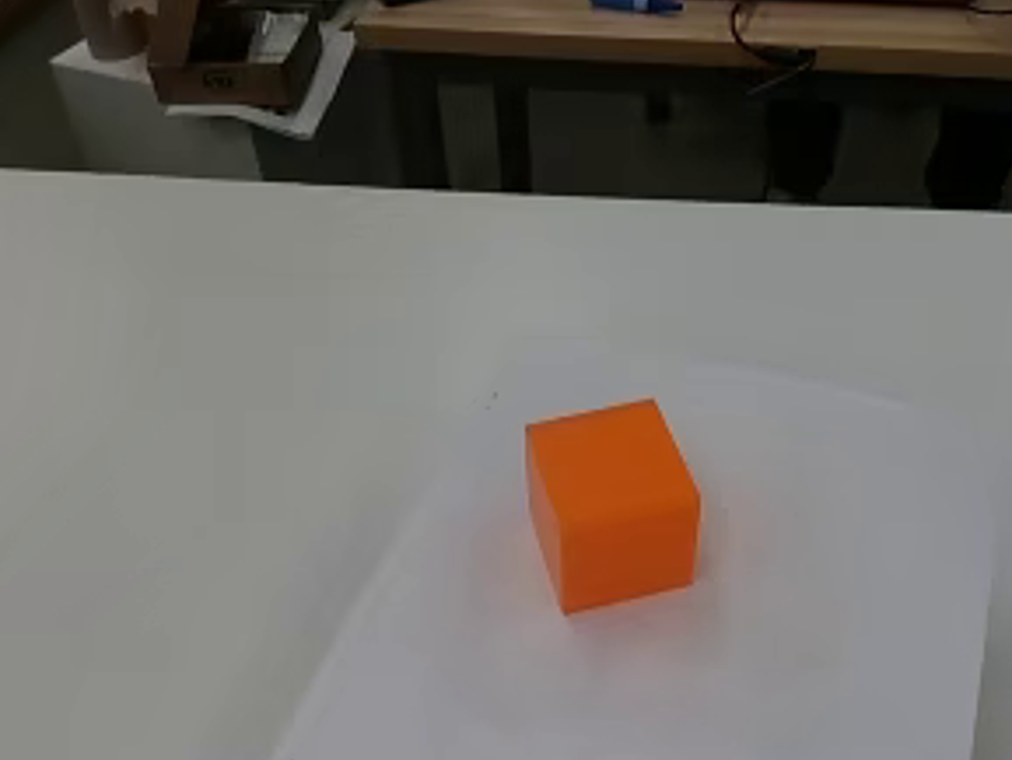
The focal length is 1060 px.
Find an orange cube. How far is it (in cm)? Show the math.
Position in the image: (614, 495)
Opposite edges: (593, 410), (637, 598)
Span in the image = sqrt((637 - 593)**2 + (598 - 410)**2) = 193 px
Real span ~ 7.1 cm
Depth = focal length * real span / span in the image = 1060 * 7.1 / 193 = 39.0 cm
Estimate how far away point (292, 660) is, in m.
0.50
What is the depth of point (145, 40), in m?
1.64
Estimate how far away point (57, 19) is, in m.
3.06
